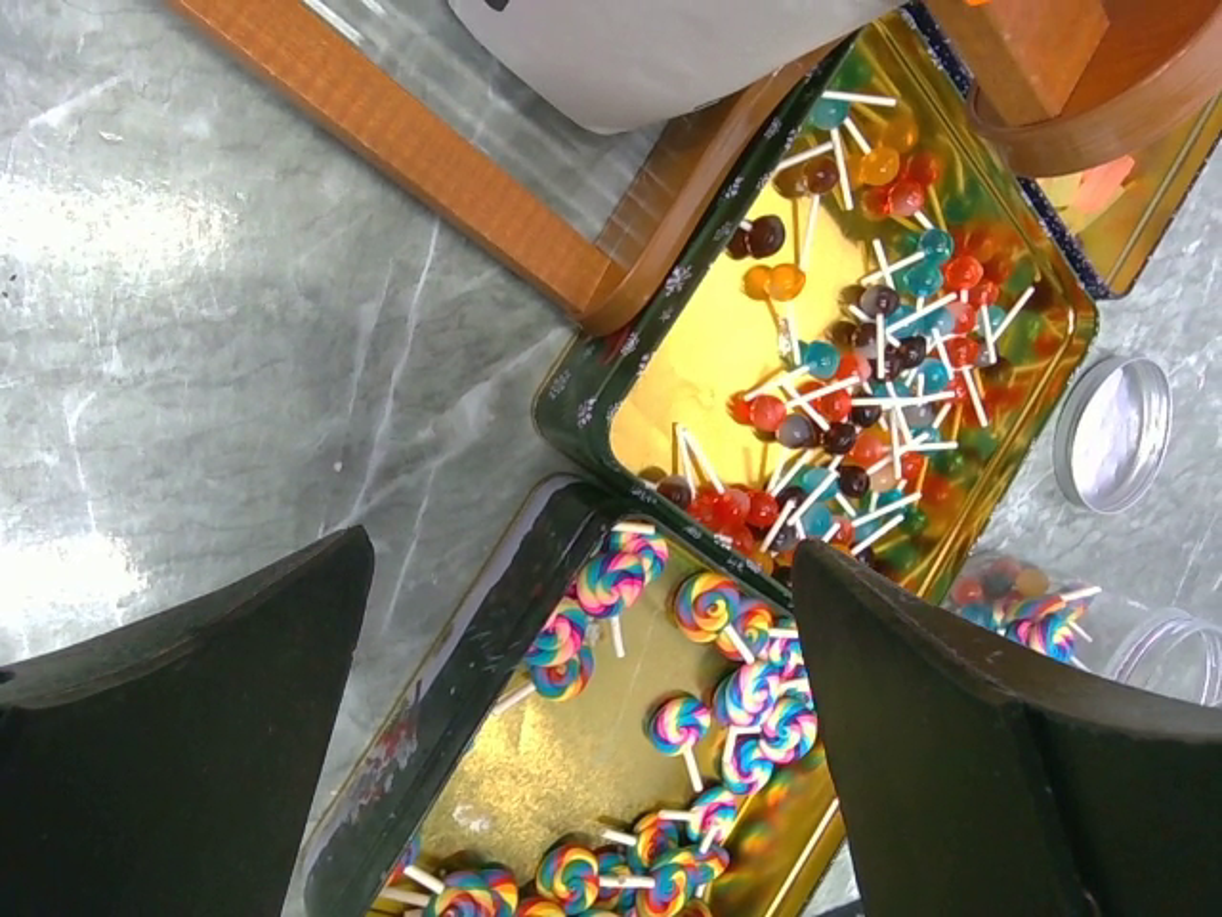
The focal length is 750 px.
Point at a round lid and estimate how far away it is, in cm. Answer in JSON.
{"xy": [1114, 432], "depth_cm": 41.0}
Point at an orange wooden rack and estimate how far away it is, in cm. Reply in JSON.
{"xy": [421, 153], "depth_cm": 20.3}
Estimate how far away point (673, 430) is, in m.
0.283
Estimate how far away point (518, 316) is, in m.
0.249
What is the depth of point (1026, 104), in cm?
12.2
